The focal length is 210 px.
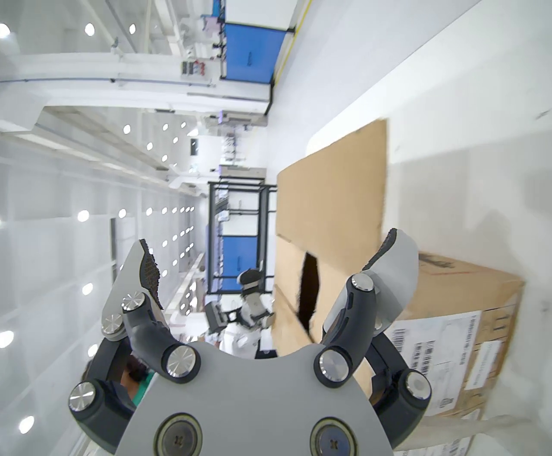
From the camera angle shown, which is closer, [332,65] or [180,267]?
[332,65]

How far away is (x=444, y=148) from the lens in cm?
23.9

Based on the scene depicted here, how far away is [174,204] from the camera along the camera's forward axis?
21.526 ft

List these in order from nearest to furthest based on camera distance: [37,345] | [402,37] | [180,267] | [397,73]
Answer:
[397,73]
[402,37]
[37,345]
[180,267]

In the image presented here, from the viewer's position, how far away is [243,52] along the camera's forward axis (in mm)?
3452

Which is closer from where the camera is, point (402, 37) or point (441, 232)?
point (441, 232)

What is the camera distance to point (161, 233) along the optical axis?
21.142ft

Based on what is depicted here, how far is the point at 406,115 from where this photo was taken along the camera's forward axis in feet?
0.972

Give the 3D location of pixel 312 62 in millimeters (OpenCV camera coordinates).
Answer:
(601, -1870, 2451)

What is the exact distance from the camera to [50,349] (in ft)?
11.242

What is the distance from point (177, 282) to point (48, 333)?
320.3 centimetres

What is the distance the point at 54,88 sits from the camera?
3265mm

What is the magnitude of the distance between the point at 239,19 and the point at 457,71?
3.733 m

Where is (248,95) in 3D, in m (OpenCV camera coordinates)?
(-0.314, -2.438, 4.149)

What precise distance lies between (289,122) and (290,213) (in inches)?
136.69

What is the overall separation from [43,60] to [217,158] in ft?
12.412

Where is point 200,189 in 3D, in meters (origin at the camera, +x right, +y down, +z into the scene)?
(-2.019, -0.881, 6.616)

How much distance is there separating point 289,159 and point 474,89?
3.308 meters

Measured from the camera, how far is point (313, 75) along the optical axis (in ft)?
8.034

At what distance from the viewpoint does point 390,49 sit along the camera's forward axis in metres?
1.238

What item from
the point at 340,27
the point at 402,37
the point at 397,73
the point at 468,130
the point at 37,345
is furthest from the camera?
the point at 37,345

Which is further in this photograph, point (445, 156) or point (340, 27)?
point (340, 27)

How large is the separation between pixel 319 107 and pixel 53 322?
559.1 cm
